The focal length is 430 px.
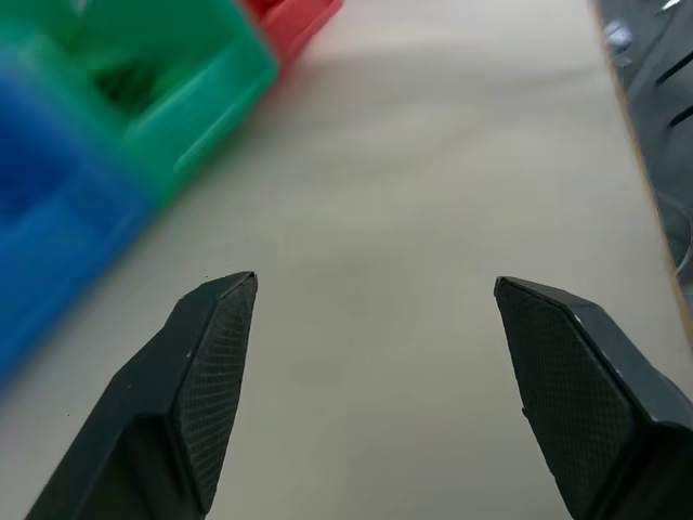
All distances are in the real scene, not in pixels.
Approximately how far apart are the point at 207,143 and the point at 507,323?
0.155m

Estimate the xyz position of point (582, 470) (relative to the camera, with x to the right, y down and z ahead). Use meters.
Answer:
(0.037, 0.033, 0.065)

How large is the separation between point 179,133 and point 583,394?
176mm

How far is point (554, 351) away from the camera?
74 millimetres

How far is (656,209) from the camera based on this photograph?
22.0 cm

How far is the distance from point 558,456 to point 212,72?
0.207 metres

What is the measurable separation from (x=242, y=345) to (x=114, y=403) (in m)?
0.033

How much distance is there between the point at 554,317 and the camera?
7.5cm

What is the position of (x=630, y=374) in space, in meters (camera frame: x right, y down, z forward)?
(0.042, 0.016, 0.061)

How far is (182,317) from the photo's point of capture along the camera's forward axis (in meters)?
0.072

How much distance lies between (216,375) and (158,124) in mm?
139

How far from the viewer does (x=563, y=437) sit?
0.230ft

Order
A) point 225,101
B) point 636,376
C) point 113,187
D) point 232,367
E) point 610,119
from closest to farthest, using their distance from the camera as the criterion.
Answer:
point 636,376 < point 232,367 < point 113,187 < point 225,101 < point 610,119

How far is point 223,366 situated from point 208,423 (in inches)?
0.41

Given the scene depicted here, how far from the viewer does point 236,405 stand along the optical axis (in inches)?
3.34

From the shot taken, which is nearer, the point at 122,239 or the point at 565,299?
the point at 565,299

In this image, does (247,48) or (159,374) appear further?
(247,48)

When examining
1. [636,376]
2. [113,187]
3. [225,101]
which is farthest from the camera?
[225,101]

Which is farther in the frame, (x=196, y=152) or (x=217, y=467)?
(x=196, y=152)

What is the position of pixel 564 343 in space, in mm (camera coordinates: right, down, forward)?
(37, 14, 71)

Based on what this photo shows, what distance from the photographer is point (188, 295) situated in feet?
0.262

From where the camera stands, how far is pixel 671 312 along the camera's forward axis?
0.580 ft

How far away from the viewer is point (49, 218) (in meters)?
0.140
